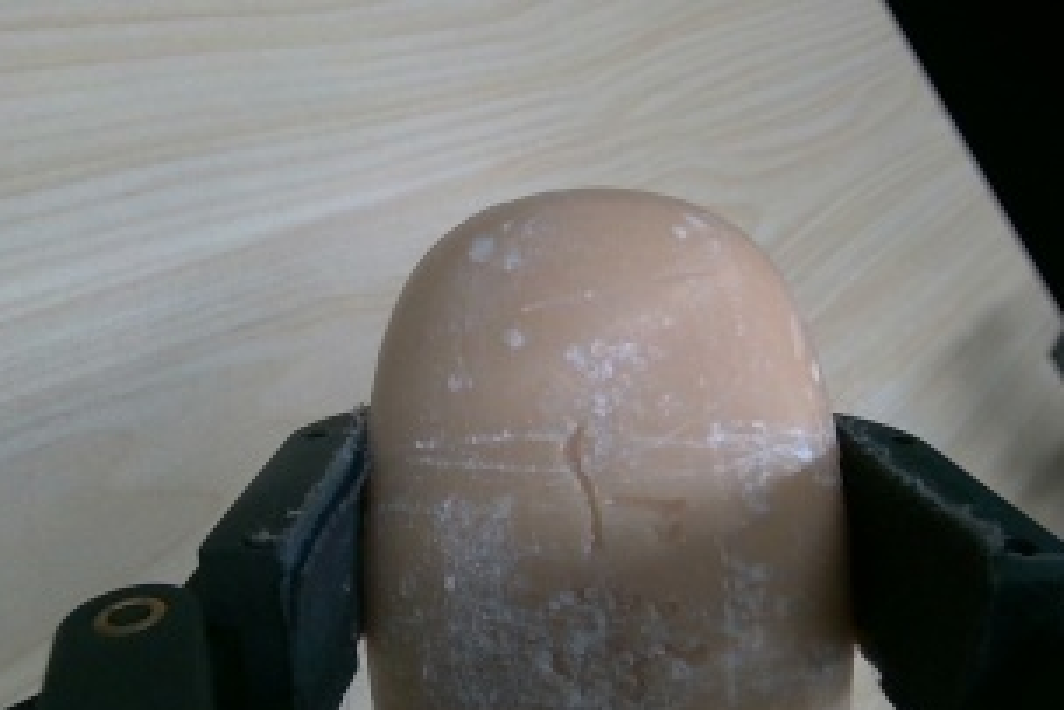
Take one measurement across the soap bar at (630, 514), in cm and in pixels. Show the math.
Physical span ~ 5.1 cm
Endpoints: (369, 514), (841, 514)
Span in the image = 841 - 369 = 472 px
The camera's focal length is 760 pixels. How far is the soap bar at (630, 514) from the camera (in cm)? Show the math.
Distance from the camera = focal length * physical span / span in the image = 760 * 5.1 / 472 = 8.2 cm
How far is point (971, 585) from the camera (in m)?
0.069
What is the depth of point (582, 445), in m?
0.077
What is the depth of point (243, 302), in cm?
18.9
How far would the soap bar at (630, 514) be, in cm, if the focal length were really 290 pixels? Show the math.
Distance from the camera = focal length * physical span / span in the image = 290 * 5.1 / 472 = 3.1 cm
